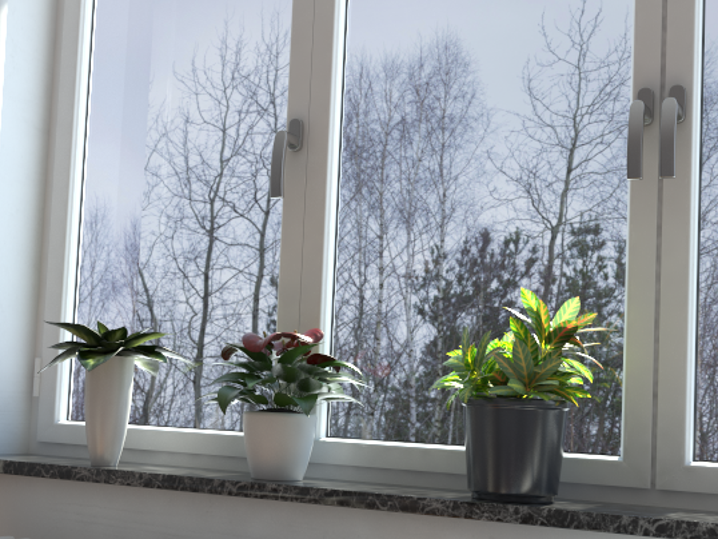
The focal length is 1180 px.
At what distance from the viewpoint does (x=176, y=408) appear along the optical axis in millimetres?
2714

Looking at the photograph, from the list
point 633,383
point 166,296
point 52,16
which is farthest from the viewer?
point 52,16

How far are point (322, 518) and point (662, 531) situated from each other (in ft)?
2.09

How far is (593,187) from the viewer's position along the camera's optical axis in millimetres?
2340

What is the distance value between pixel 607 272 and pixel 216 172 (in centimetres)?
95

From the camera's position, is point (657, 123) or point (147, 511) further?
point (147, 511)

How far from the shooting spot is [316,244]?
8.38 feet

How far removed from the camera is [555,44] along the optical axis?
2.41m

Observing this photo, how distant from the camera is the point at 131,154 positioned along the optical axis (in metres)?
2.86

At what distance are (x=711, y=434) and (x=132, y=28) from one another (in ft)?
5.45

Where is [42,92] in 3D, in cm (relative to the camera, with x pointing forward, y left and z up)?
(293, 79, 44)

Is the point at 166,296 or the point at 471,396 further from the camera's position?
the point at 166,296

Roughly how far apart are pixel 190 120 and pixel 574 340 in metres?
1.13

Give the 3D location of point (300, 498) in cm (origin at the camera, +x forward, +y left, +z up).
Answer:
(222, 11, -43)

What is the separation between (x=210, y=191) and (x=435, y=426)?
78cm

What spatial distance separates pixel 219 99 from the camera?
276cm

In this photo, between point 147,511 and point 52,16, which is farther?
point 52,16

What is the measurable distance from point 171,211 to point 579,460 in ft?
3.71

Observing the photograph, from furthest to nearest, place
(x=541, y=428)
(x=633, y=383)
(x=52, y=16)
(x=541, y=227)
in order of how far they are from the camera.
1. (x=52, y=16)
2. (x=541, y=227)
3. (x=633, y=383)
4. (x=541, y=428)

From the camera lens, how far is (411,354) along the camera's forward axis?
2.47 m

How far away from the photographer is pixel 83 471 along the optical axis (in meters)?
2.46

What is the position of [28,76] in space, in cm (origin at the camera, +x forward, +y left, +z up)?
(289, 81, 47)

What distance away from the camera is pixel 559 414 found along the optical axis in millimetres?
2109
